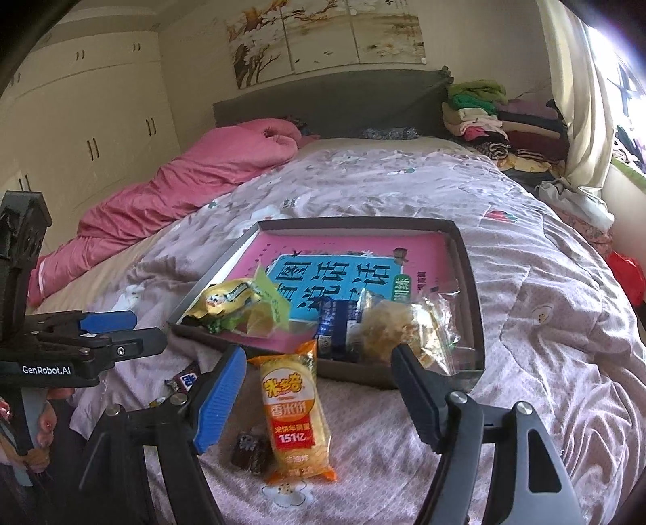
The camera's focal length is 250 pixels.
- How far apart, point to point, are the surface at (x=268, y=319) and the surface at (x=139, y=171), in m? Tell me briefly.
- The surface at (x=268, y=319) and the surface at (x=139, y=171) sit about 2.709 meters from each other.
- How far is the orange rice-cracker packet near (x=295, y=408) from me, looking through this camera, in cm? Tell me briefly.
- In camera coordinates, the orange rice-cracker packet near (x=295, y=408) has a depth of 14.5 centimeters.
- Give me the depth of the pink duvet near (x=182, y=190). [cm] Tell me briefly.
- In camera coordinates, the pink duvet near (x=182, y=190) has a depth of 65.7 centimeters.
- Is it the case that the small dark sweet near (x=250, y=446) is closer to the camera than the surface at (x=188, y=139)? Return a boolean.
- true
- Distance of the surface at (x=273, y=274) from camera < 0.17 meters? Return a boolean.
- false
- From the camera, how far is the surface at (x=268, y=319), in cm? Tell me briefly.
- Measured from the camera, the surface at (x=268, y=319) is 22.3 centimeters away.
